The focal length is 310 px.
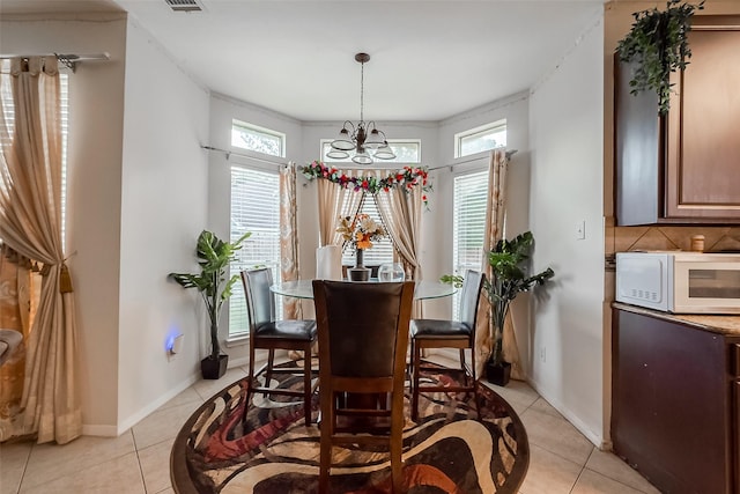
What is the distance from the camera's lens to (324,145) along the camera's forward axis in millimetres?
3840

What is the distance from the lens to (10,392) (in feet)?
6.56

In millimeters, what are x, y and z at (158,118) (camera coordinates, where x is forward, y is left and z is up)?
(2461, 1672, 1017)

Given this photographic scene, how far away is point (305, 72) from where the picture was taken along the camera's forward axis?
2.75m

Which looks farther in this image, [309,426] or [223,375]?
[223,375]

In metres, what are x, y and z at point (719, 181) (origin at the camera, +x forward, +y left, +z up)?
(1.67, -1.88, 0.35)

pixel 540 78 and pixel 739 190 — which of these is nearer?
pixel 739 190

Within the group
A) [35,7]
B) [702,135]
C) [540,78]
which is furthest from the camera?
[540,78]

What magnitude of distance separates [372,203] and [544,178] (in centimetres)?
178

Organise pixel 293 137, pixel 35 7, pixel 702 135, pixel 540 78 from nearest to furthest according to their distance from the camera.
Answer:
pixel 702 135
pixel 35 7
pixel 540 78
pixel 293 137

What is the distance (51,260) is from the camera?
201 cm

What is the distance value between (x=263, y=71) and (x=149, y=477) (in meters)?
3.01

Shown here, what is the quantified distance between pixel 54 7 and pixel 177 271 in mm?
1933

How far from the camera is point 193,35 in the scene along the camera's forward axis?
2307 millimetres

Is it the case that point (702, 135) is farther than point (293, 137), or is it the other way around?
point (293, 137)

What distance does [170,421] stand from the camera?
2.21 meters

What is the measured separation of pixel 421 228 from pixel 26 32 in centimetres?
355

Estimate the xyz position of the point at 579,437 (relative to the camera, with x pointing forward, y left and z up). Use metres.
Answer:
(2.07, -1.40, -1.27)

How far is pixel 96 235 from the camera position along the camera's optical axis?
208 cm

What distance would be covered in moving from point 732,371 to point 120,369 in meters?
3.34

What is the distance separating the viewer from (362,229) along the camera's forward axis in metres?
2.48

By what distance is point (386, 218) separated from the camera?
363cm

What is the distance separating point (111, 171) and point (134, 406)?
1647 millimetres
